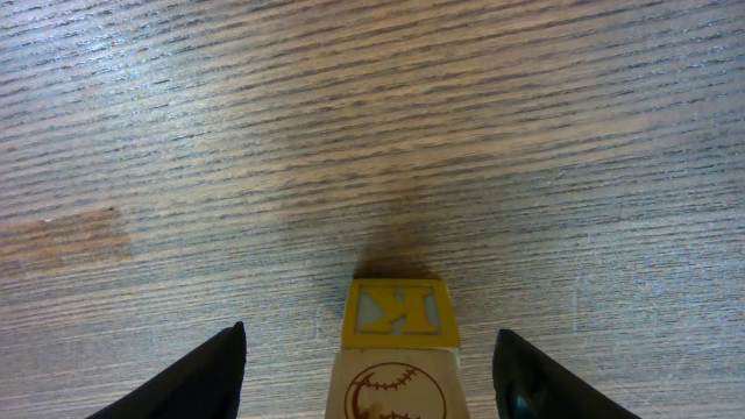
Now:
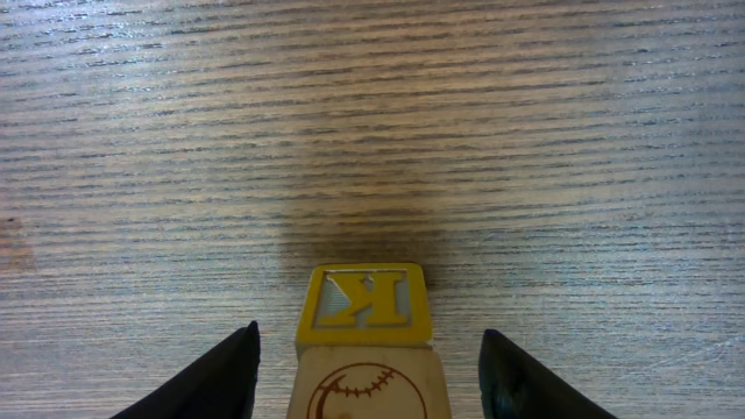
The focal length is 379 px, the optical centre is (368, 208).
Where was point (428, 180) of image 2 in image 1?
[496, 125]
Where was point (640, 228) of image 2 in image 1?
[714, 149]
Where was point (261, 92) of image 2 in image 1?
[333, 57]
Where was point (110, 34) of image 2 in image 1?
[196, 20]
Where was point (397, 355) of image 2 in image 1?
moved
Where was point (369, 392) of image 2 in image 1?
moved
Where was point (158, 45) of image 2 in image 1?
[239, 25]
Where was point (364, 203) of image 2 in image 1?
[436, 154]
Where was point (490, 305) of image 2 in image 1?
[566, 248]
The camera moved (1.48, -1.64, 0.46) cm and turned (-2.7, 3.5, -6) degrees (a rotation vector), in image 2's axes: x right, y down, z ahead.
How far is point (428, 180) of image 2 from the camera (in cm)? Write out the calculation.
Match in image 1: (496, 125)
Lens distortion: small
Corrected for the turn = (496, 125) rotated by (2.7, -3.5, 6) degrees = (481, 120)
Disparity in y = 120 − 180 = -60 px
Pixels from centre = 120 − 208 = -88 px
Depth = (focal length × move down − pixels from centre × move ahead) ÷ disparity = (379 × (-1.64) − (-88) × 0.46) ÷ (-60) = (-621.56 − (-40.48)) ÷ (-60) = -581.08 ÷ (-60) = 9.7 cm
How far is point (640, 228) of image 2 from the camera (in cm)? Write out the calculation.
Match in image 1: (714, 149)
Lens distortion: small
Corrected for the turn = (714, 149) rotated by (2.7, -3.5, 6) degrees = (681, 168)
Disparity in y = 168 − 228 = -60 px
Pixels from centre = 168 − 208 = -40 px
Depth = (focal length × move down − pixels from centre × move ahead) ÷ disparity = (379 × (-1.64) − (-40) × 0.46) ÷ (-60) = (-621.56 − (-18.4)) ÷ (-60) = -603.16 ÷ (-60) = 10.1 cm
